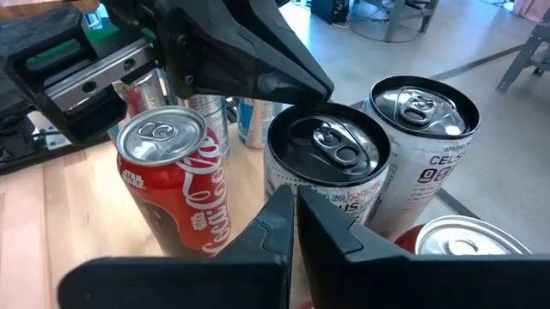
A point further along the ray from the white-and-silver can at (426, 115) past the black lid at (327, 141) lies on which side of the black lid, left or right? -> left
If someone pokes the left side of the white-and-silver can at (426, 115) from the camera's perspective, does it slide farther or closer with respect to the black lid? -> farther
